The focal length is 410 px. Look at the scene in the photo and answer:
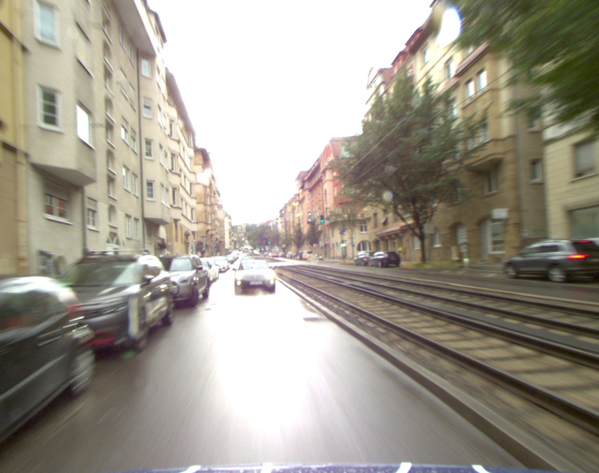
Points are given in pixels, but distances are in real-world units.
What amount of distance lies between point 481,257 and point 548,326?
23.5 meters

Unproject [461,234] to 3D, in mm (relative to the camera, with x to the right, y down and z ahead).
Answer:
(12479, -65, 33375)

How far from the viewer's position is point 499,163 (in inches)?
1100

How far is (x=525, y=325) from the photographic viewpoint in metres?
8.67

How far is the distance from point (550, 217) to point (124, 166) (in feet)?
83.6

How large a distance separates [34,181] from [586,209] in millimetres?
23971

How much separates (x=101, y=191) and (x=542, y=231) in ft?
82.9

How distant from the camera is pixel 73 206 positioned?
585 inches

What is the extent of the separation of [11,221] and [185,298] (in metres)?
5.23

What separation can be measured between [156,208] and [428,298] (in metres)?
19.2

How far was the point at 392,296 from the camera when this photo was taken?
14.1m

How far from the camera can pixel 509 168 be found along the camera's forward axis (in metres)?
26.8

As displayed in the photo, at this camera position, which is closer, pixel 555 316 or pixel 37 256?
pixel 555 316

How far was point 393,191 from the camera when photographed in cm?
2958

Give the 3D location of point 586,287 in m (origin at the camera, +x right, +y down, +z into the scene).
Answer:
(10.04, 1.85, 15.31)

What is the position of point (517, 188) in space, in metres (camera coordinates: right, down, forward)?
(13.13, -2.86, 26.41)

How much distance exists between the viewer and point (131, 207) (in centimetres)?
2274

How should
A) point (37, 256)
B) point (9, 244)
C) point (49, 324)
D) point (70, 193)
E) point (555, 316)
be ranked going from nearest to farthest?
point (49, 324), point (555, 316), point (9, 244), point (37, 256), point (70, 193)

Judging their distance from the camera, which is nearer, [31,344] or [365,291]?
[31,344]

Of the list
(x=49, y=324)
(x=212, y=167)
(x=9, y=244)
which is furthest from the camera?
(x=212, y=167)

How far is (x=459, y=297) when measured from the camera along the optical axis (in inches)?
551

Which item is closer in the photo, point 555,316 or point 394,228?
point 555,316

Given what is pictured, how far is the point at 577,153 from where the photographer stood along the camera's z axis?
21828 millimetres
